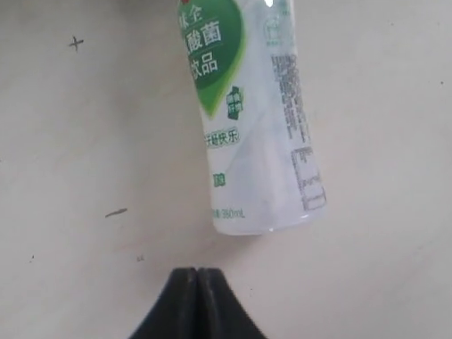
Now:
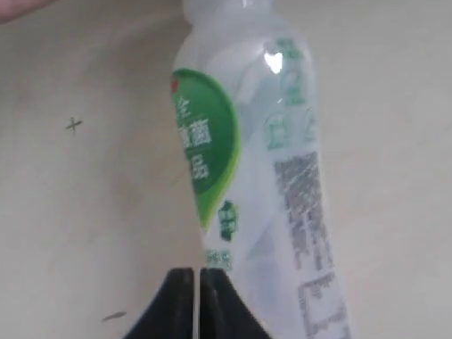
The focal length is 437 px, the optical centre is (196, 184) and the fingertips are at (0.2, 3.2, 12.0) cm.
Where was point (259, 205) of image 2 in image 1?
[260, 89]
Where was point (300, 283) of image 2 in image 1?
[292, 149]
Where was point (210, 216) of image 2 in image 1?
[218, 102]
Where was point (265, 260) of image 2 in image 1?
[265, 132]
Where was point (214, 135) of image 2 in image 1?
[224, 34]
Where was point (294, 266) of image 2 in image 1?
[287, 136]
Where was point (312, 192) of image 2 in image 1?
[296, 84]
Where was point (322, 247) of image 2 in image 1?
[304, 126]
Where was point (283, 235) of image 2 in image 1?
[278, 112]
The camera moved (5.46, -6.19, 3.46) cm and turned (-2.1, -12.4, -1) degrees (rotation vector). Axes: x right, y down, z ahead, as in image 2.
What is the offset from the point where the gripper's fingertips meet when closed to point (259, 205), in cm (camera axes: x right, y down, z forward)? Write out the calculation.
Same point in image 1: (260, 89)
Lens distortion: small
Corrected for the turn = (260, 89) rotated by (2.1, 12.4, 1) degrees = (364, 68)
Shift in y = 68 - 205 = -137 px
Pixels from centre = 68 - 184 = -116 px
Depth = (focal length · move down - pixels from centre · move ahead) / shift = (437 · (-6.19) - (-116) · 3.46) / (-137) = (-2705.03 - (-401.36)) / (-137) = -2303.67 / (-137) = 16.8 cm
Right of the camera = (x - centre x) · depth / focal length = (259 - 196) · 16.8 / 437 = 2.4 cm
Down from the camera = (y - centre y) · depth / focal length = (205 - 184) · 16.8 / 437 = 0.8 cm
From the fingertips = (right, down, depth) - fingertips = (2.4, 0.8, 16.8) - (0.2, 3.2, 12.0) = (2.2, -2.4, 4.8) cm
Between the fingers? no
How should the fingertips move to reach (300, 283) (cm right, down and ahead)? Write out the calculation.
Same point in image 1: (292, 149)
Lens distortion: small
Corrected for the turn = (292, 149) rotated by (2.1, 12.4, 1) degrees = (399, 132)
Shift in y = 132 - 283 = -151 px
Pixels from centre = 132 - 184 = -52 px
Depth = (focal length · move down - pixels from centre · move ahead) / shift = (437 · (-6.19) - (-52) · 3.46) / (-151) = (-2705.03 - (-179.92)) / (-151) = -2525.11 / (-151) = 16.7 cm
Right of the camera = (x - centre x) · depth / focal length = (300 - 196) · 16.7 / 437 = 4.0 cm
Down from the camera = (y - centre y) · depth / focal length = (283 - 184) · 16.7 / 437 = 3.8 cm
From the fingertips = (right, down, depth) - fingertips = (4.0, 3.8, 16.7) - (0.2, 3.2, 12.0) = (3.8, 0.6, 4.7) cm
Between the fingers? no
